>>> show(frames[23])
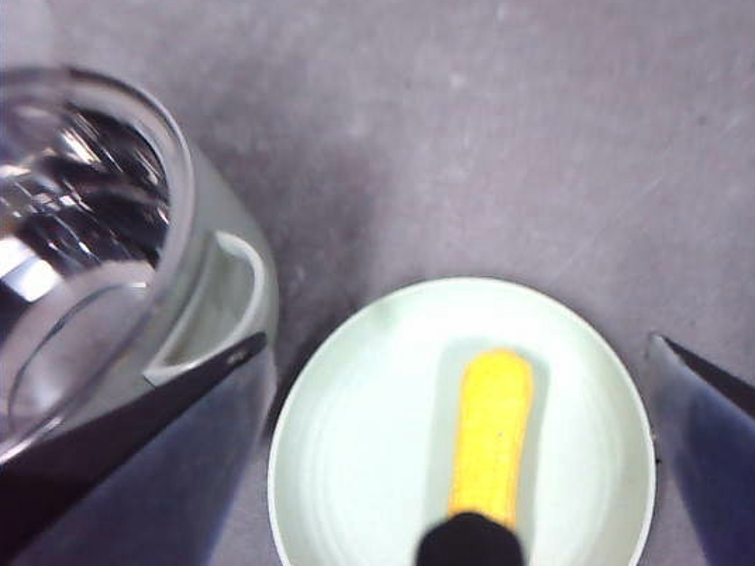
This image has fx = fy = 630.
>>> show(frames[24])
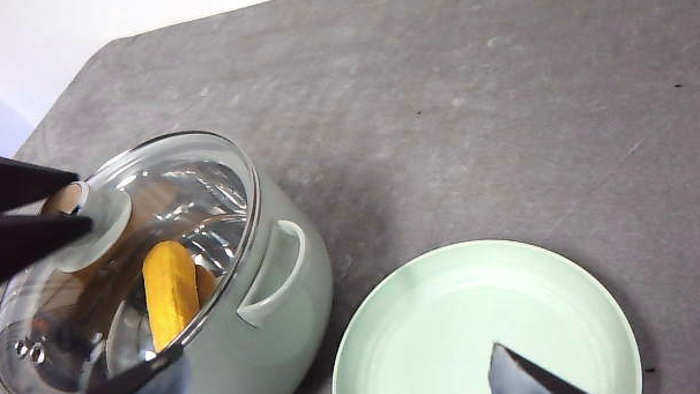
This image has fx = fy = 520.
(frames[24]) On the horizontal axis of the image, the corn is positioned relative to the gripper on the left.
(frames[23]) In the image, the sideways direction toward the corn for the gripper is right.
